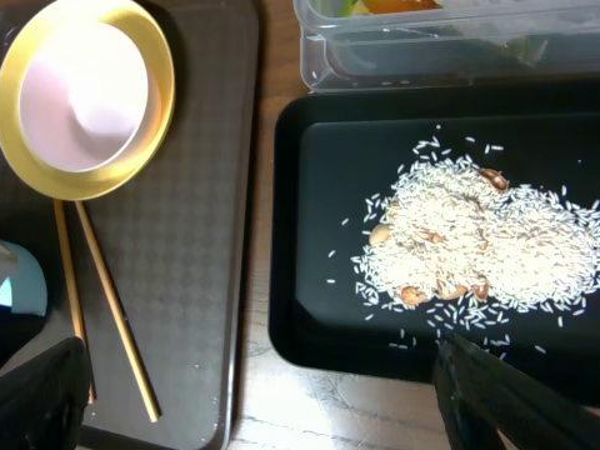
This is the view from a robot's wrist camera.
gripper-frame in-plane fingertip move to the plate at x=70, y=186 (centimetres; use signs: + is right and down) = -17, 5
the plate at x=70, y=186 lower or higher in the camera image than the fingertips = higher
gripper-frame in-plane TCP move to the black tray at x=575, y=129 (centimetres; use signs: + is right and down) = 21, -2
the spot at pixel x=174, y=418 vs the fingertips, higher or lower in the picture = lower
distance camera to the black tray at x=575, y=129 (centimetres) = 26
